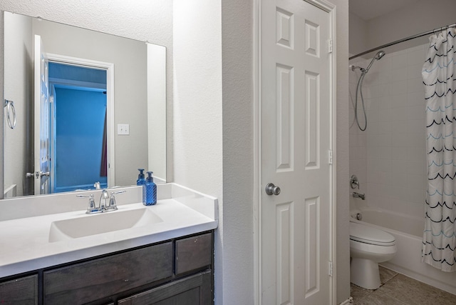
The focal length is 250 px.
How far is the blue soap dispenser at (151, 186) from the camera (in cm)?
144.4
